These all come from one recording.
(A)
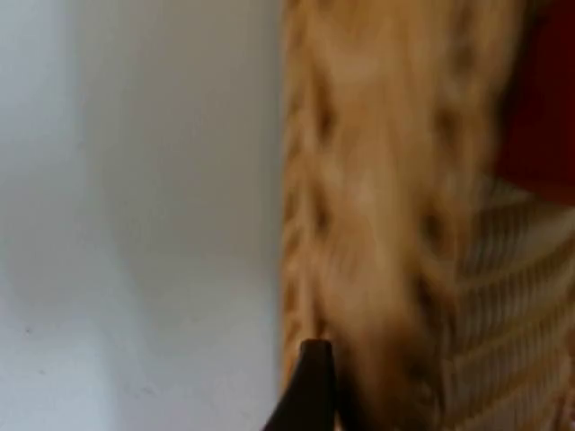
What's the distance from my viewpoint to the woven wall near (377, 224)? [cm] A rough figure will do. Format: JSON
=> {"result_cm": 11}
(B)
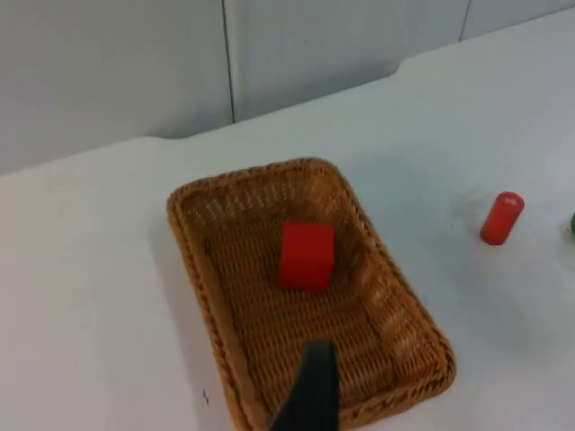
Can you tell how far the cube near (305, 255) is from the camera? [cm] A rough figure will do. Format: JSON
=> {"result_cm": 51}
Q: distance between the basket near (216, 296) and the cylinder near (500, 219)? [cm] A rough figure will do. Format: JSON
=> {"result_cm": 31}
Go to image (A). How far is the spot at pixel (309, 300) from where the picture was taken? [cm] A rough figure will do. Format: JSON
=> {"result_cm": 13}
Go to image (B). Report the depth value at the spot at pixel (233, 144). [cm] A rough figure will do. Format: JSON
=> {"result_cm": 72}
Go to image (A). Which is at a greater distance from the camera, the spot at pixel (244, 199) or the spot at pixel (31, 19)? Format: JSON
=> {"result": "spot at pixel (244, 199)"}
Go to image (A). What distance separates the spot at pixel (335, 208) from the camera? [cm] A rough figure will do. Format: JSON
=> {"result_cm": 12}
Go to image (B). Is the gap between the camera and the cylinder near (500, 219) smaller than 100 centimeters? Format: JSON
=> {"result": true}
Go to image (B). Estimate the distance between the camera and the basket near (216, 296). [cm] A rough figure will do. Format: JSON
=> {"result_cm": 52}
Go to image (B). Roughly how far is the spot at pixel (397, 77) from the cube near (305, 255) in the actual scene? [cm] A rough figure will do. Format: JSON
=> {"result_cm": 43}
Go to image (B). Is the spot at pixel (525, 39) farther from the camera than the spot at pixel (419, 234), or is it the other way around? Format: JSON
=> {"result": "spot at pixel (525, 39)"}
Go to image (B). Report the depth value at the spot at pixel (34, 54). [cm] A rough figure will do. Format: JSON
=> {"result_cm": 58}
